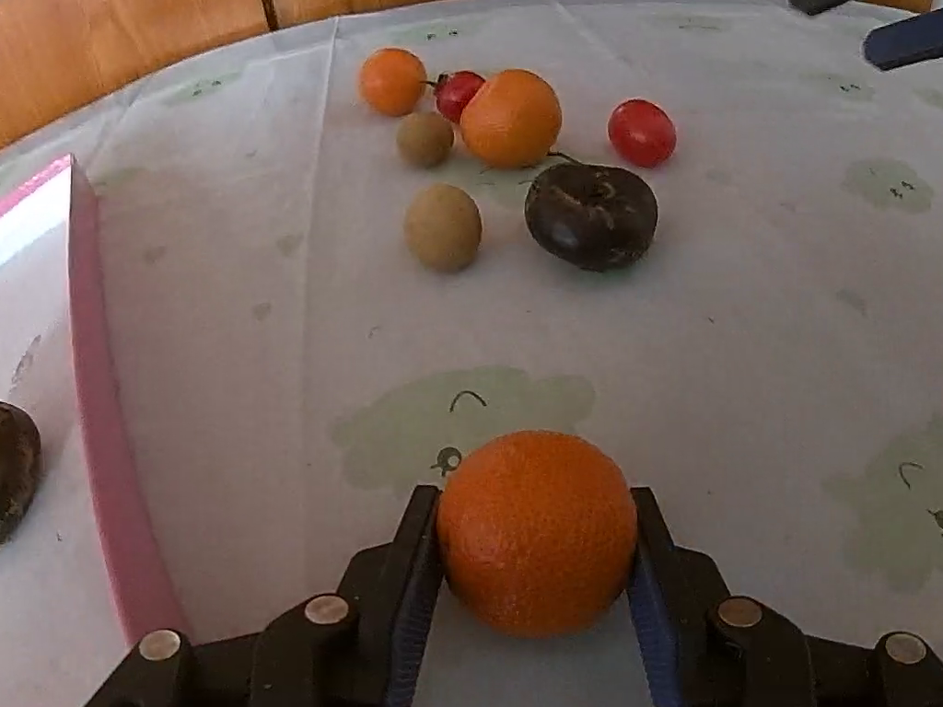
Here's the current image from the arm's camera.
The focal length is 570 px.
Prompt: Estimate the distance from the camera to the red tomato at (638, 130). (in centimeters) Leave out the unit.
Response: 21.0

Prompt: How wide should I open the fingers to get around the tan round fruit at (444, 226) (centimeters)? Leave out the unit.
Response: 2.4

Prompt: Set the gripper width for the dark fruit at (592, 217): how wide is it (centimeters)? Leave out the unit.
Response: 4.1

